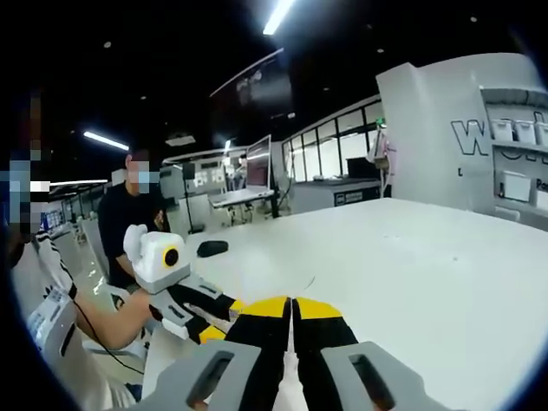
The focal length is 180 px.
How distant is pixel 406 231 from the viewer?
1.571 feet

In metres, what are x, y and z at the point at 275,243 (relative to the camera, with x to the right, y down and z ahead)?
(0.004, 0.117, 0.562)

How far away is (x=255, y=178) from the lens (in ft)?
3.048

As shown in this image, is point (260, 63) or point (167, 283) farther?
point (260, 63)

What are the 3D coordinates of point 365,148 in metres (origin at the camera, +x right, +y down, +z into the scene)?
(2.149, -1.377, 3.816)

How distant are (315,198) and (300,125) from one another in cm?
320.3

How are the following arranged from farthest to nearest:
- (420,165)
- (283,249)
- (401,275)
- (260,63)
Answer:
(420,165) > (260,63) > (283,249) > (401,275)

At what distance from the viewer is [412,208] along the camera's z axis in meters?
0.750

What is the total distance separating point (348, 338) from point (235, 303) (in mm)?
179

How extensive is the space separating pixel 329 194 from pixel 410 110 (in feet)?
6.349

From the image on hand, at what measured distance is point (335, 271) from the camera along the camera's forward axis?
349mm

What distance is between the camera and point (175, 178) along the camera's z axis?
4.655 meters

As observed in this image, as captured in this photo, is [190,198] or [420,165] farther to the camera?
[190,198]

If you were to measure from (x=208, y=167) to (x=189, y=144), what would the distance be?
3.234 feet

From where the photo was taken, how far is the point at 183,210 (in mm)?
3591

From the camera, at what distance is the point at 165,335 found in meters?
0.191

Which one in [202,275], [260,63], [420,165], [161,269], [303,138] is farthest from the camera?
[303,138]

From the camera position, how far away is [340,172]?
460.7 centimetres

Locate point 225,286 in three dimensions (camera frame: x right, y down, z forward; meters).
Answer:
(-0.103, 0.166, 0.342)

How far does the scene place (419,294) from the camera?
208 mm

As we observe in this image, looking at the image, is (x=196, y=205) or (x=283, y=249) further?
(x=196, y=205)

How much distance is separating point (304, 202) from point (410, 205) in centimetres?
224.0

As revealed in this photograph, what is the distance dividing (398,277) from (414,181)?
2723 mm
